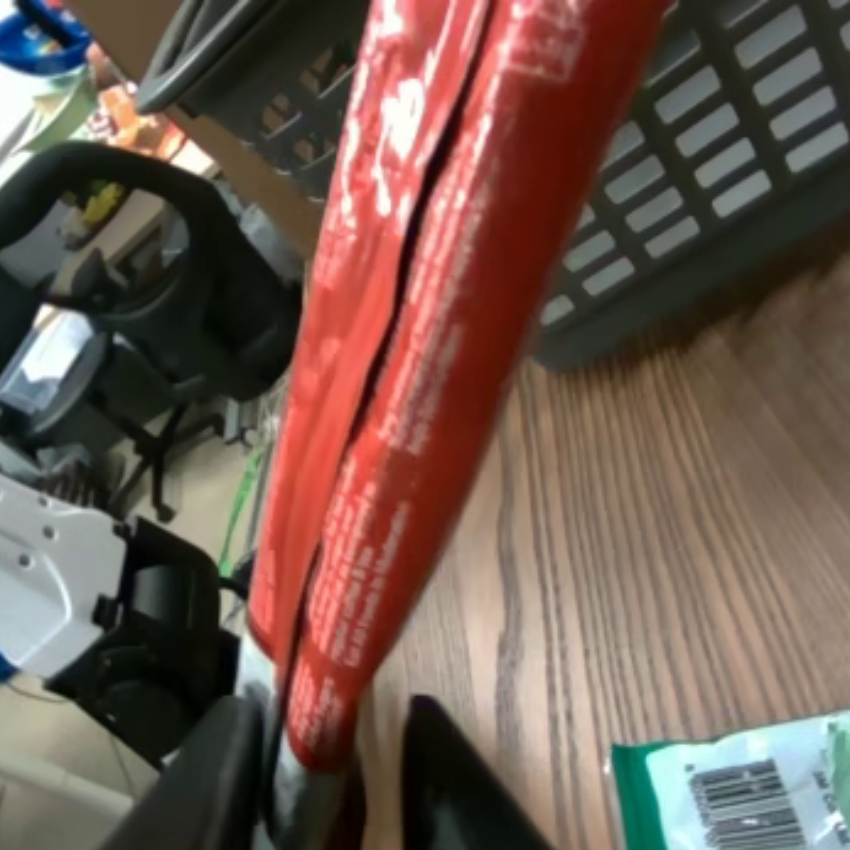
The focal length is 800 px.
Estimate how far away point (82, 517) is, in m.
0.366
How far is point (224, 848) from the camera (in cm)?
6.7
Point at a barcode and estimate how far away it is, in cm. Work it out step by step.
Pixel: (755, 831)
Edges: (706, 835), (791, 812)
Size in the image = √((791 − 706)² + (835 − 812)²) = 88 px
Physical size ≈ 2.9 cm
Distance = focal length × physical size ÷ size in the image = 800 × 2.9 ÷ 88 = 26.4 cm
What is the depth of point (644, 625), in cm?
35.5
